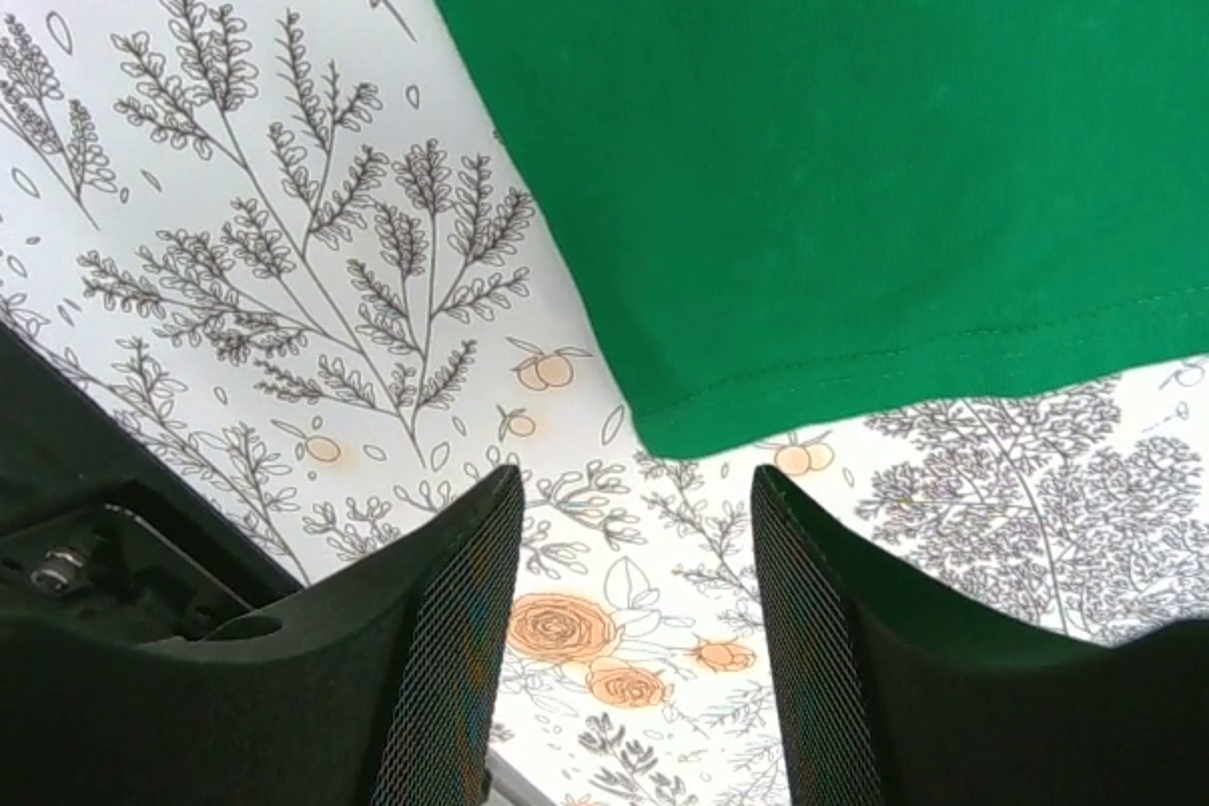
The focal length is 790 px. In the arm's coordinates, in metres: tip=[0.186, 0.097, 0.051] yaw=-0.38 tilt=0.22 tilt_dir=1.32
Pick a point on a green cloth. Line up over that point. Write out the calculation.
Green cloth: at (863, 149)
Where the gripper would land: (642, 352)
Error right in the picture ~ 0.042 m
Error up in the picture ~ 0.049 m
Picture right, in the arm's axes = (cos(yaw), sin(yaw)) = (cos(-0.38), sin(-0.38)) = (0.929, -0.371)
Picture up, in the arm's axes = (-sin(yaw), cos(yaw)) = (0.371, 0.929)
Move = error right * picture right + error up * picture up = 0.042 * (0.929, -0.371) + 0.049 * (0.371, 0.929) = (0.057, 0.030) m
Target = tip + move = (0.186, 0.097) + (0.057, 0.030) = (0.243, 0.127) m
Length of the move = sqrt(0.057**2 + 0.030**2) = 0.064 m
Lined up before the move (within 0.02 m)? 0.064 >= 0.02, so no
